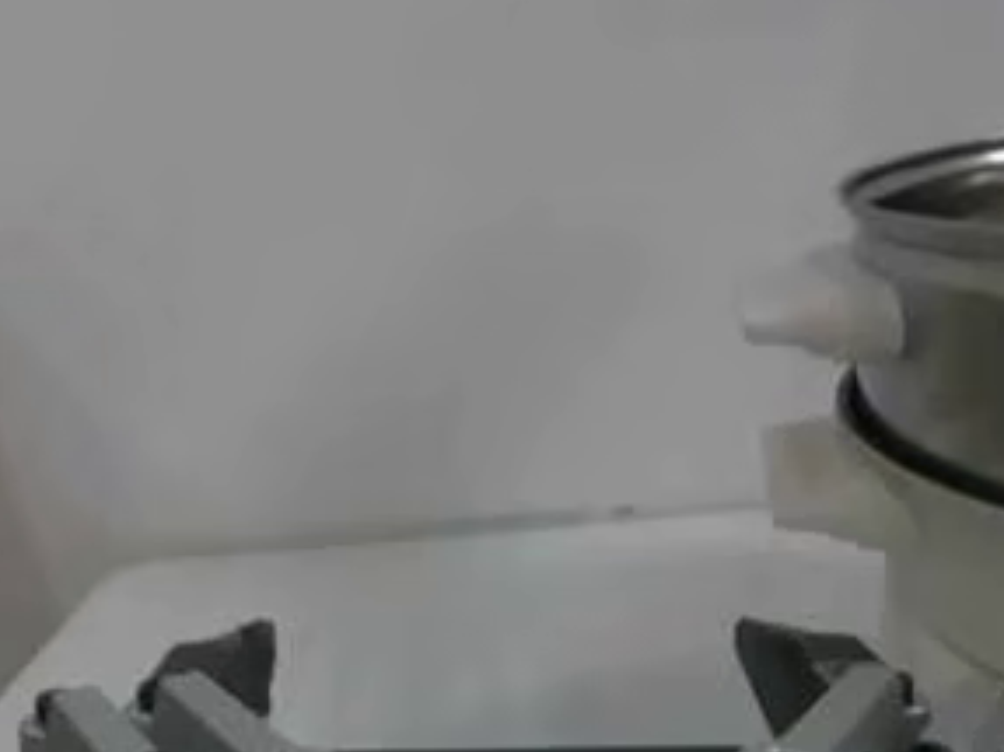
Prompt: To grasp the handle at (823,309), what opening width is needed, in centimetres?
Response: Around 4.6 cm across.

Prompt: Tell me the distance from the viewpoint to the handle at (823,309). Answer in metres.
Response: The camera is 0.337 m from the handle at (823,309).

